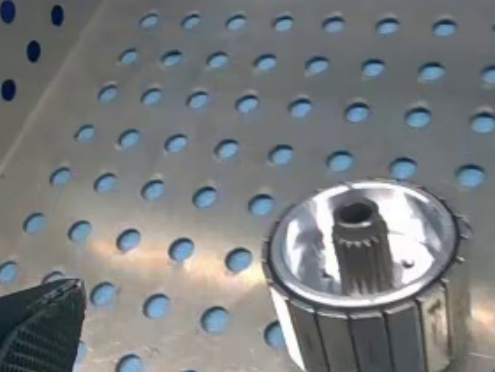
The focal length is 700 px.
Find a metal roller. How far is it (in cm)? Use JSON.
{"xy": [363, 261], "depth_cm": 12.3}
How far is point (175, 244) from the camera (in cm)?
17.9
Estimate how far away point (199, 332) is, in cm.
16.2
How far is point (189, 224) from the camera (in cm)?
18.0
